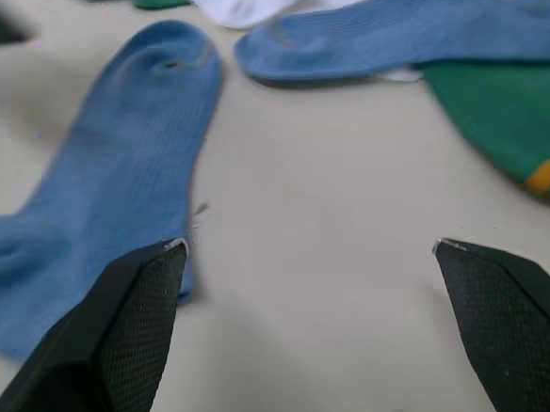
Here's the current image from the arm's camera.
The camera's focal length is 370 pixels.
does pixel (247, 30) sit closer to the lens than pixel (218, 68) does
Options: Yes | No

No

Checking: how far is pixel (326, 4) from pixel (218, 68)?
Options: 6.1in | 4.3in

4.3in

how far is pixel (350, 27) from pixel (278, 4) in real life
Options: 5.1in | 2.7in

2.7in

Is pixel (278, 4) less than 6.3in from the camera?
Options: No | Yes

No

From the camera's point of view, which is nearer: pixel (140, 204) or pixel (326, 4)?
Options: pixel (326, 4) | pixel (140, 204)

pixel (140, 204)

Distance of pixel (176, 62) from the lens?
Options: 5.9in | 3.7in | 9.5in | 2.3in

9.5in

